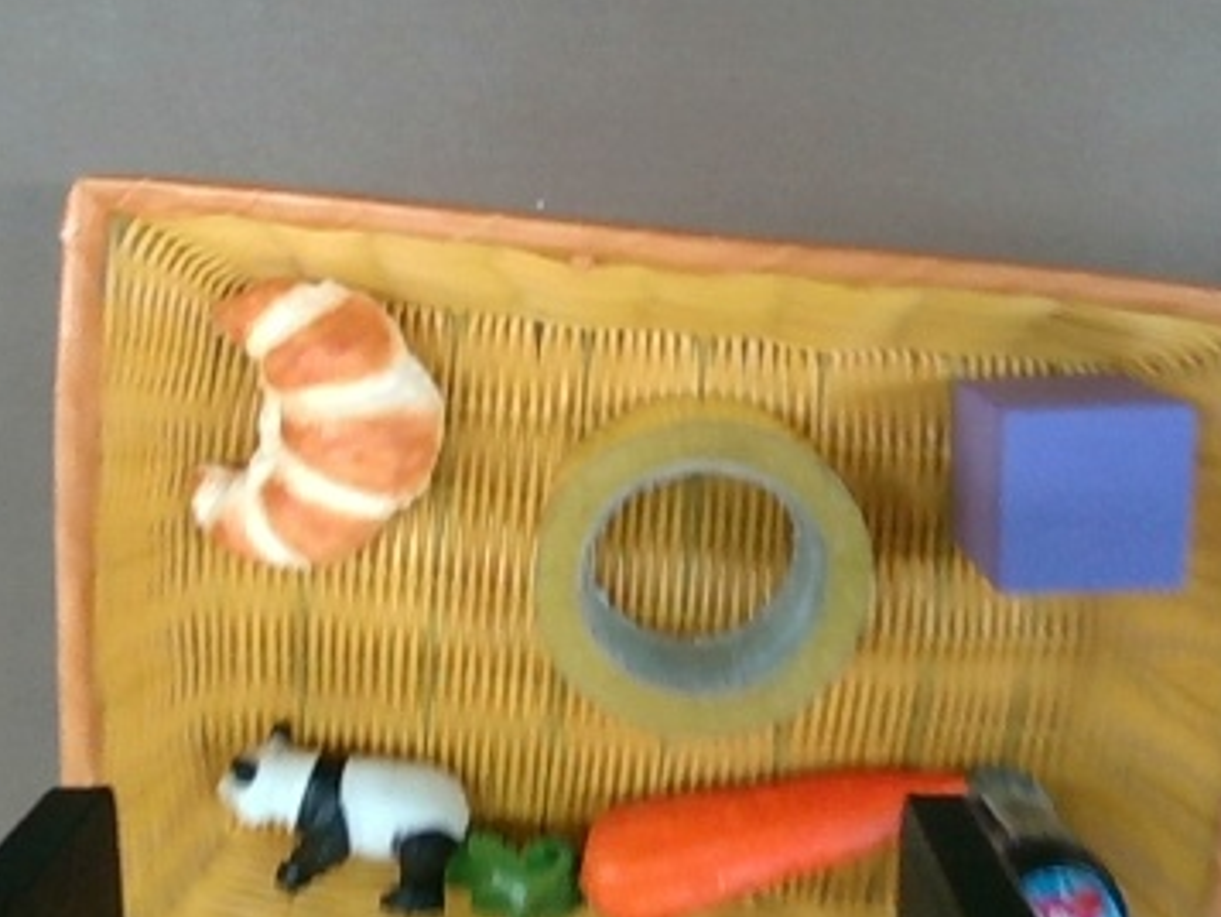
### Is less or more of the toy panda found on the photo's right half than on its left half?
less

### A curtain drawn sideways across the camera's view hides the tape sooner than the croissant. Was it drawn from the right or left?
right

### In a horizontally flipped copy of this image, which side of the tape would the croissant be on, right or left?
right

